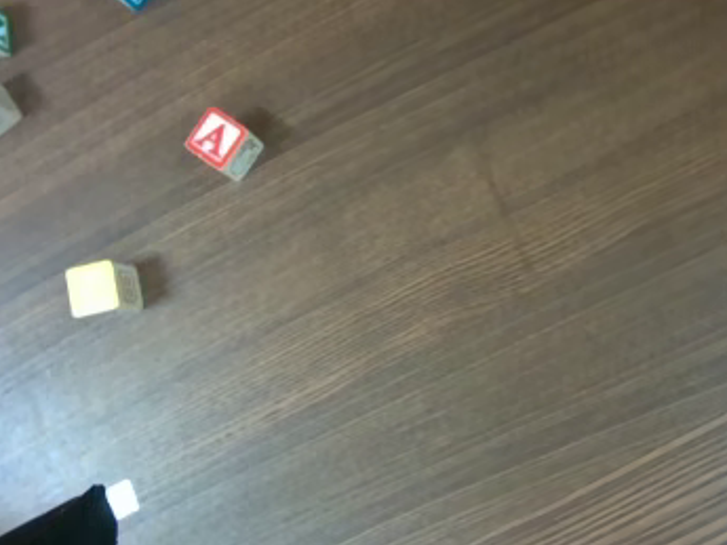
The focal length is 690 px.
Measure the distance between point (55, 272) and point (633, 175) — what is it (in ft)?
1.237

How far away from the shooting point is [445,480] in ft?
1.335

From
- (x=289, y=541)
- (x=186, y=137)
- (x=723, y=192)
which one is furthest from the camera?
(x=186, y=137)

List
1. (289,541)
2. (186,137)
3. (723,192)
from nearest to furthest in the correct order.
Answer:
1. (723,192)
2. (289,541)
3. (186,137)

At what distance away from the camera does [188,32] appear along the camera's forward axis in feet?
1.563

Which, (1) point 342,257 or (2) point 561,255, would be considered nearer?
(2) point 561,255

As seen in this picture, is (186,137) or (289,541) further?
(186,137)

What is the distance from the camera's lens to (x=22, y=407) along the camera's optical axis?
1.533ft

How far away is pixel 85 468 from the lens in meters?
0.453

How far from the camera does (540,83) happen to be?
0.425m

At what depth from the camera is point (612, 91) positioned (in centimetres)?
41.5

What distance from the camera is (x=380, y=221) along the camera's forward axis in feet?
1.426

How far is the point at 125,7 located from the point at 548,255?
332mm

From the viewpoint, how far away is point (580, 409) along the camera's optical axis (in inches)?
15.58

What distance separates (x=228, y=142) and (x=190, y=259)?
0.082 m

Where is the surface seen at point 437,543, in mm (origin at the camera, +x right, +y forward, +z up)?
(45, 404, -163)

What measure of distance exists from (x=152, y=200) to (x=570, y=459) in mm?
312

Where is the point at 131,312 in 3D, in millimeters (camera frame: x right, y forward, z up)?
(-147, 460, -26)

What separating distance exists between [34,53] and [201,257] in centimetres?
18.9

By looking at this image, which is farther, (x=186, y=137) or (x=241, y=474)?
(x=186, y=137)

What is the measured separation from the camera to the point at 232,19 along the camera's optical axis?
0.471 metres

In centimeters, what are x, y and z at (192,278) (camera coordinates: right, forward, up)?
(-10.8, 45.5, -0.4)

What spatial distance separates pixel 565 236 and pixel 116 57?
0.323 m
